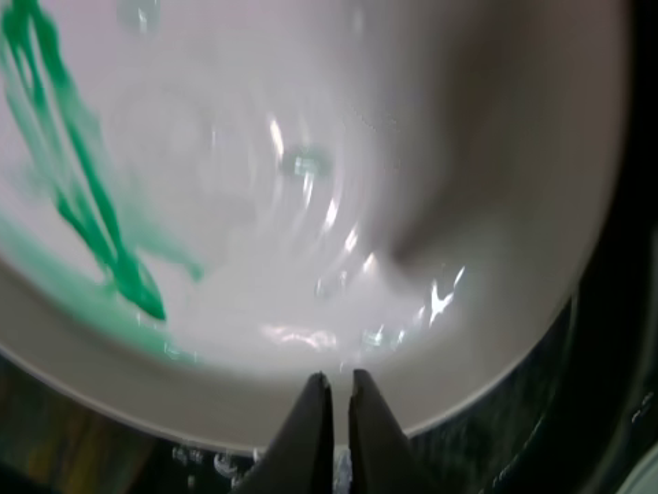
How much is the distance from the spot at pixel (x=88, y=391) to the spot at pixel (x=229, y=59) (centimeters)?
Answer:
13.7 centimeters
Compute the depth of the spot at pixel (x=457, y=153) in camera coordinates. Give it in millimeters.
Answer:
106 millimeters
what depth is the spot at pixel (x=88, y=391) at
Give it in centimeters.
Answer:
16.9 centimeters
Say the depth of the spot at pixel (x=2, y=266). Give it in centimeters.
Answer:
15.4 centimeters
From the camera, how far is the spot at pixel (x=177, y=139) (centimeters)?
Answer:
11.8 centimeters
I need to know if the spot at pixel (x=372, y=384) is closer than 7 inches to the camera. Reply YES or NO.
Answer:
YES
